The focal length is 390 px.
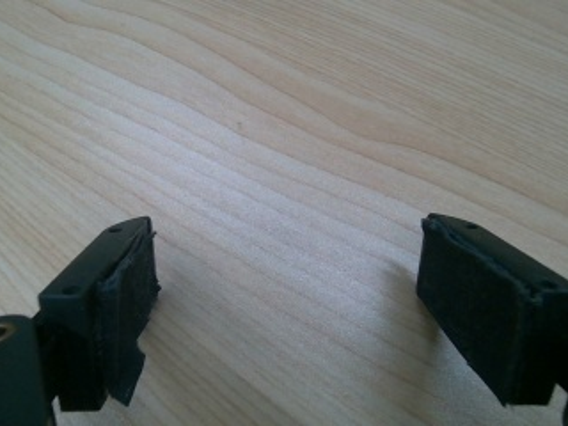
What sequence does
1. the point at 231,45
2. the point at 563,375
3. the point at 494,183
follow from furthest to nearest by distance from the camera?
1. the point at 231,45
2. the point at 494,183
3. the point at 563,375

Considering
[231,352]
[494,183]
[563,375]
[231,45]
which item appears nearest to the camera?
[563,375]

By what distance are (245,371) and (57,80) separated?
0.414 feet

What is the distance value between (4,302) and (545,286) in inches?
4.89

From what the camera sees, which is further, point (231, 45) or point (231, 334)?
point (231, 45)

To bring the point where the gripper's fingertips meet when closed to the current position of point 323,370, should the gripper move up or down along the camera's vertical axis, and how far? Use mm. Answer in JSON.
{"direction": "down", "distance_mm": 33}

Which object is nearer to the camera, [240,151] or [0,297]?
[0,297]

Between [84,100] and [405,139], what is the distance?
11.6cm

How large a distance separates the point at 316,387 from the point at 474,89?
12.2 cm

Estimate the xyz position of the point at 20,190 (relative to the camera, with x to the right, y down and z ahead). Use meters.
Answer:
(-0.084, -0.007, 0.116)

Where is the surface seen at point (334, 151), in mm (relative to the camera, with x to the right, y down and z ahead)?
(17, -21, 131)

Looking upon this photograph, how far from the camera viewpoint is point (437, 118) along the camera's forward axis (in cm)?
14.1

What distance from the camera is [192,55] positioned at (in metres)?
0.151

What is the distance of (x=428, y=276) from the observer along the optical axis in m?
0.090

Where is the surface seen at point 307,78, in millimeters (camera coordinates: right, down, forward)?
(9, -51, 148)

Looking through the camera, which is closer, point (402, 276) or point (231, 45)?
point (402, 276)

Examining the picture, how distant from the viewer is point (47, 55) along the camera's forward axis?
0.478 ft

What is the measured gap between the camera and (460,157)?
0.133 m

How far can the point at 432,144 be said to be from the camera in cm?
13.5

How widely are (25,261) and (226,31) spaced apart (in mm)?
116

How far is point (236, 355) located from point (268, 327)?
11mm

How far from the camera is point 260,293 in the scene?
0.348 ft

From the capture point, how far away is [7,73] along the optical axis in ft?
0.458

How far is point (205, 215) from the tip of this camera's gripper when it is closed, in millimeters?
25

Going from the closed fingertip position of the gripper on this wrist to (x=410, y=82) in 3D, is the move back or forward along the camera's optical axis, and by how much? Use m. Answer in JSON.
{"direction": "forward", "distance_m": 0.037}

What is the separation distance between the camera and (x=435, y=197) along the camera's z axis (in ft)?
0.409

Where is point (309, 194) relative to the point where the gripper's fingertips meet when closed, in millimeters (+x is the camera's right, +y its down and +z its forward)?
(8, -12, 10)
